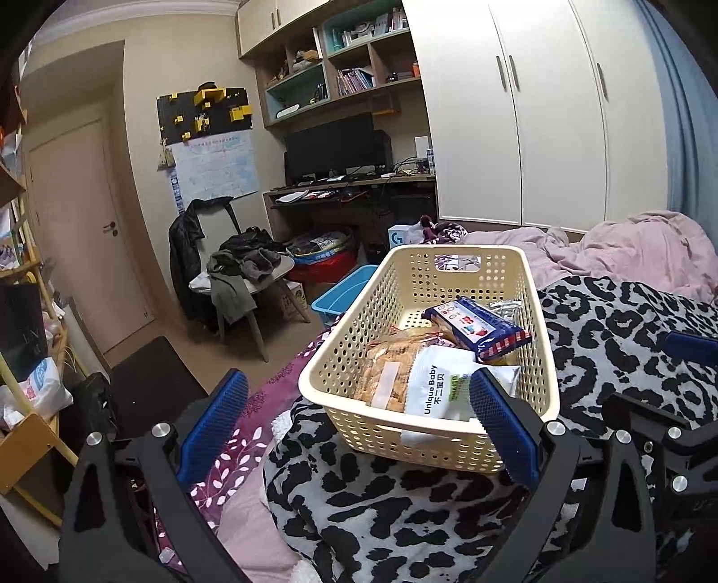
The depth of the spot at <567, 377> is 0.191 m.
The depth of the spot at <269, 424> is 0.520 m.
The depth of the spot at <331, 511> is 0.183 m.
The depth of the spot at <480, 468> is 0.184 m.
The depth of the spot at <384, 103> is 1.536 m.
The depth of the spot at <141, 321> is 2.058 m.
